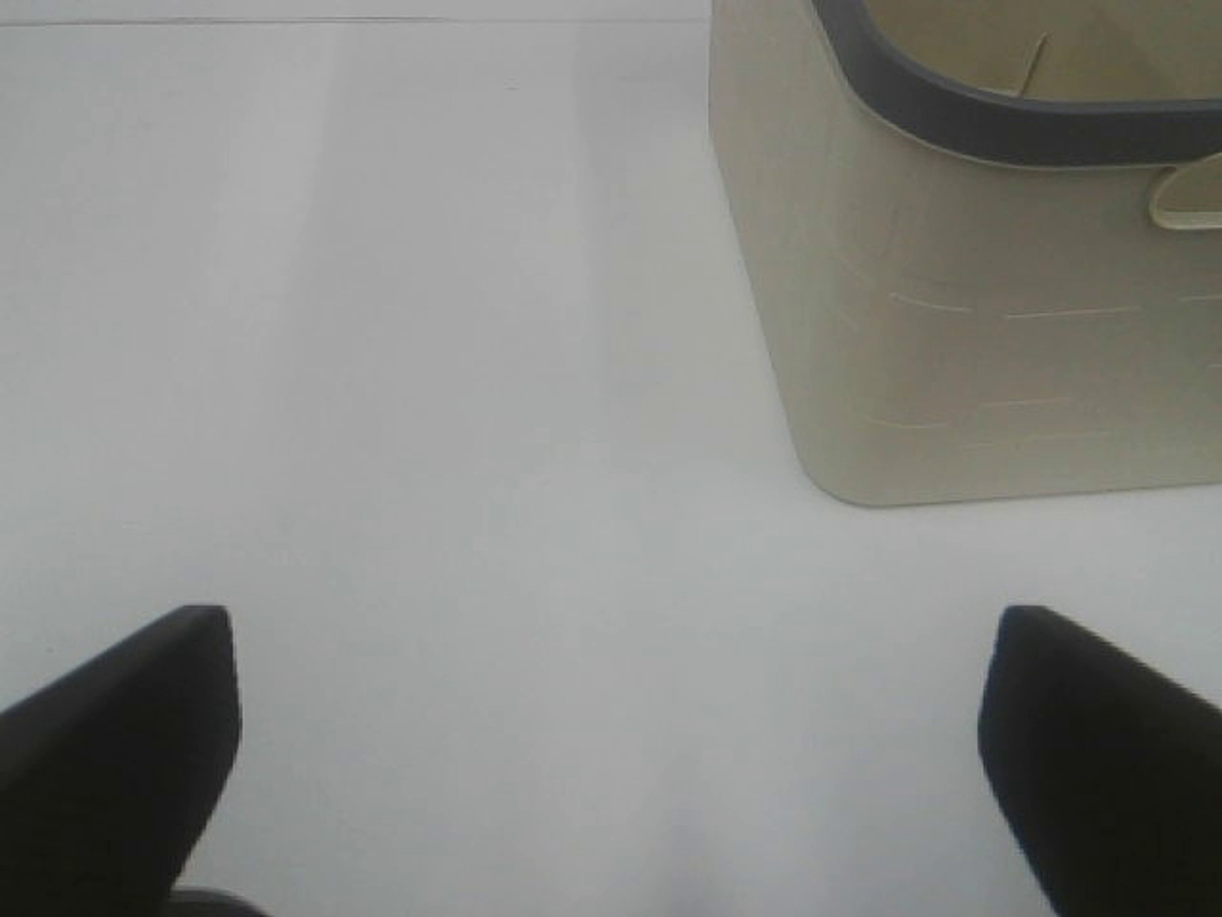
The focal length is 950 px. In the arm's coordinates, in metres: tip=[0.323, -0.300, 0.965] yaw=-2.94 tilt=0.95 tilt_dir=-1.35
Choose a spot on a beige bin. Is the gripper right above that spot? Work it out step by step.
Beige bin: at (974, 325)
Going straight down, the gripper lands: below the image
Error right in the image ≈ 0.122 m
Error up in the image ≈ 0.164 m
Image right, in the arm's axes = (cos(yaw), sin(yaw)) = (cos(-2.94), sin(-2.94)) = (-0.980, -0.200)
Image up, in the arm's axes = (-sin(yaw), cos(yaw)) = (0.200, -0.980)
Move = error right × image right + error up × image up = 0.122 × (-0.980, -0.200) + 0.164 × (0.200, -0.980) = (-0.087, -0.185) m
New position = tip + move = (0.323, -0.300) + (-0.087, -0.185) = (0.236, -0.485) m
Length of the move = √((-0.087)² + (-0.185)²) = 0.204 m
Lined up (within 0.02 m)? 0.204 ≥ 0.02, so no
